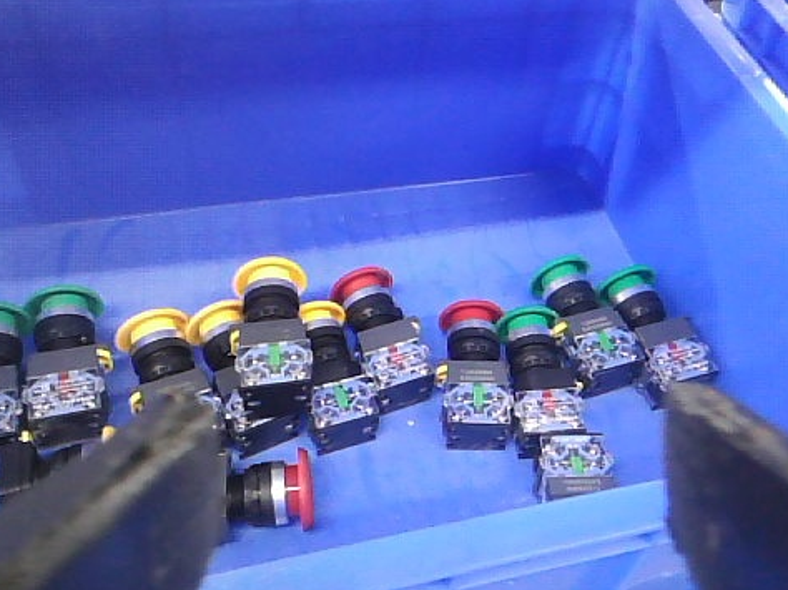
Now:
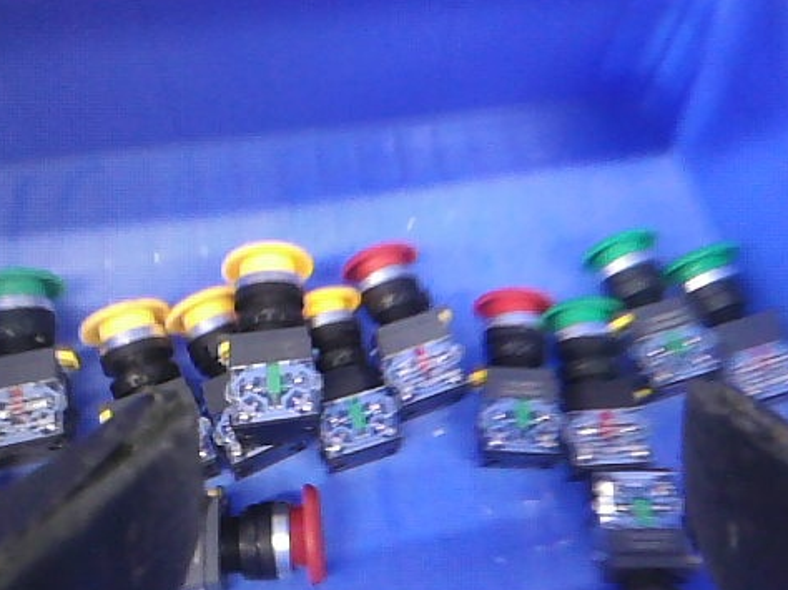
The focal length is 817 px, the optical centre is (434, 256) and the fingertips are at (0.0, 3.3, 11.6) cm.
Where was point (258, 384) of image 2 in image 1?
[262, 360]
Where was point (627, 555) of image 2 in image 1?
[564, 497]
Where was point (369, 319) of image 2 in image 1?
[352, 329]
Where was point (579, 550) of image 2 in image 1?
[529, 511]
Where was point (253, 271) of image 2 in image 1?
[258, 279]
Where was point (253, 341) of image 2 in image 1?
[258, 328]
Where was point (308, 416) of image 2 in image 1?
[301, 381]
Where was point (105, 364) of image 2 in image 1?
[135, 359]
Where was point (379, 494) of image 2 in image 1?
[361, 470]
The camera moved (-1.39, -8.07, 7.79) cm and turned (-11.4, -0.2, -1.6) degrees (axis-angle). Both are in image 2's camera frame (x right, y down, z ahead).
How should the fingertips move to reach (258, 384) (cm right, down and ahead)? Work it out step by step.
Match in image 1: (262, 360)
Lens distortion: small
Without the rotation = (262, 360) rotated by (11.4, 0.2, 1.6) degrees = (265, 192)
Shift in y = 192 - 384 = -192 px
Pixels from centre = 192 - 256 = -64 px
Depth = (focal length * move down - pixels from centre * move ahead) / shift = (817 * (-8.07) - (-64) * 7.79) / (-192) = (-6593.19 - (-498.56)) / (-192) = -6094.63 / (-192) = 31.7 cm
Right of the camera = (x - centre x) * depth / focal length = (258 - 434) * 31.7 / 817 = -6.8 cm
Down from the camera = (y - centre y) * depth / focal length = (384 - 256) * 31.7 / 817 = 5.0 cm
Offset = (right, down, depth) - fingertips = (-6.8, 5.0, 31.7) - (0.0, 3.3, 11.6) = (-6.8, 1.7, 20.1) cm
Would closing now pinch that exact spot? no
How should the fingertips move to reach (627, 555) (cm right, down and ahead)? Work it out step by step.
Match in image 1: (564, 497)
Lens distortion: small
Without the rotation = (564, 497) rotated by (11.4, 0.2, 1.6) degrees = (558, 331)
Shift in y = 331 - 555 = -224 px
Pixels from centre = 331 - 256 = 75 px
Depth = (focal length * move down - pixels from centre * move ahead) / shift = (817 * (-8.07) - 75 * 7.79) / (-224) = (-6593.19 - 584.25) / (-224) = -7177.44 / (-224) = 32.0 cm
Right of the camera = (x - centre x) * depth / focal length = (627 - 434) * 32.0 / 817 = 7.6 cm
Down from the camera = (y - centre y) * depth / focal length = (555 - 256) * 32.0 / 817 = 11.7 cm
Offset = (right, down, depth) - fingertips = (7.6, 11.7, 32.0) - (0.0, 3.3, 11.6) = (7.6, 8.4, 20.4) cm
Would closing now pinch that exact spot? no
